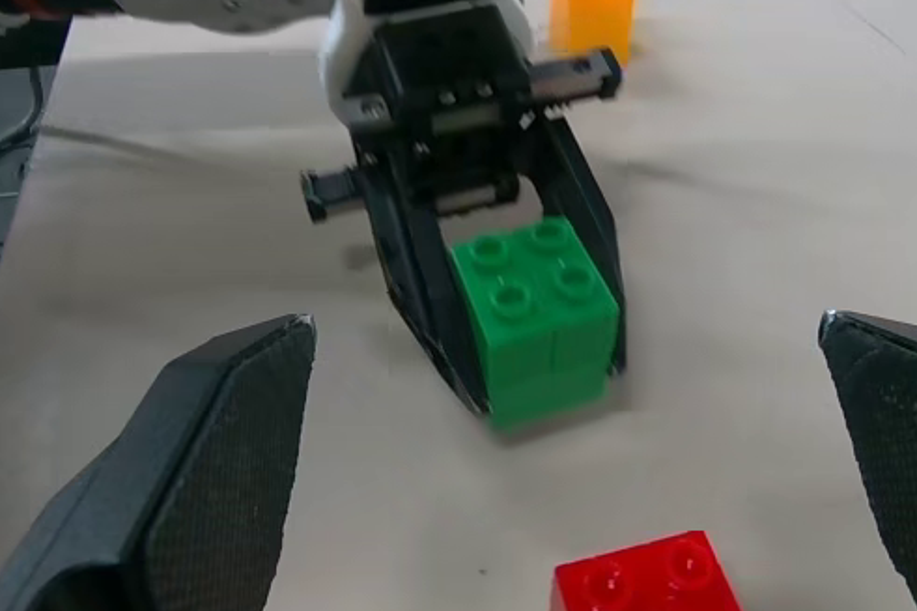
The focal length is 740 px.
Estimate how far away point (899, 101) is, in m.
0.300
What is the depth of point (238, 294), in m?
0.228
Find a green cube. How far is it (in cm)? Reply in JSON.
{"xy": [542, 309], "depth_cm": 16.4}
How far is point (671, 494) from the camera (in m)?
0.179
